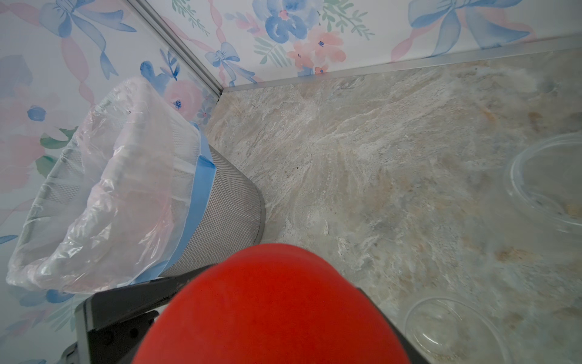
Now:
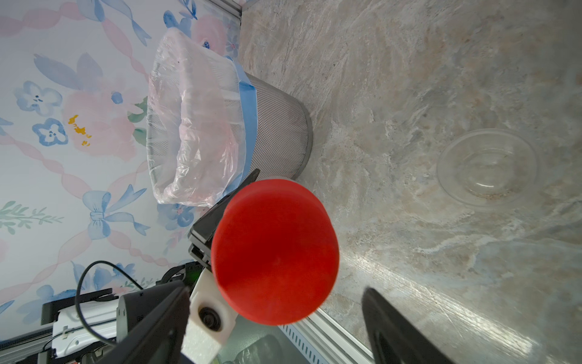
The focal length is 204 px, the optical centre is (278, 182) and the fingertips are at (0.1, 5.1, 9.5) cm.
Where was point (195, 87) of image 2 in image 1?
[141, 146]
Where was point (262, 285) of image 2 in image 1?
out of view
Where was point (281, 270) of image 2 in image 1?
out of view
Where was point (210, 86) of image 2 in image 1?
[161, 150]
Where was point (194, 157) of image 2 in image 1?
[97, 233]
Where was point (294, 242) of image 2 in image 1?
out of view
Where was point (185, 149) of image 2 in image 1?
[89, 219]
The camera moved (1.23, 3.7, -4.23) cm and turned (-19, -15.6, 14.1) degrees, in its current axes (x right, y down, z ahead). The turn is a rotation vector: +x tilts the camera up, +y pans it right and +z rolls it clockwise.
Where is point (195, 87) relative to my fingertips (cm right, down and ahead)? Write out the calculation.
In image 1: (141, 146)
Lens distortion: small, but non-square pixels can throw off triangulation
Estimated depth ≈ 26.0 cm
Right of the camera ≈ -10.5 cm
Down from the camera ≈ -11.3 cm
From the fingertips = (right, down, depth) - fingertips = (-10.5, -11.3, 26.0) - (0.1, 5.1, 9.5) = (-10.6, -16.4, 16.5) cm
Between the fingers? no
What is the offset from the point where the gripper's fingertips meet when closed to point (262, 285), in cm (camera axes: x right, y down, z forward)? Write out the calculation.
In image 1: out of view, so can't triangulate
Estimated depth ≈ 9.6 cm
Right of the camera ≈ -0.7 cm
Down from the camera ≈ 4.5 cm
From the fingertips = (right, down, depth) - fingertips = (-0.7, 4.5, 9.6) - (0.1, 5.1, 9.5) = (-0.8, -0.6, 0.1) cm
Between the fingers? yes
